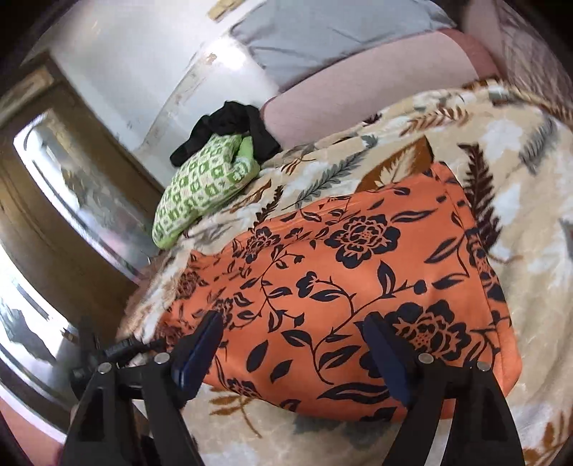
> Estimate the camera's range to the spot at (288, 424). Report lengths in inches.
Around 5.7 inches.
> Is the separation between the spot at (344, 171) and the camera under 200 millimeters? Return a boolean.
false
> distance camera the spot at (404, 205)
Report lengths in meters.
It's 0.205 meters away.
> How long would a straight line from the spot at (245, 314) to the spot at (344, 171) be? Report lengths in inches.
About 11.9 inches, straight-line.
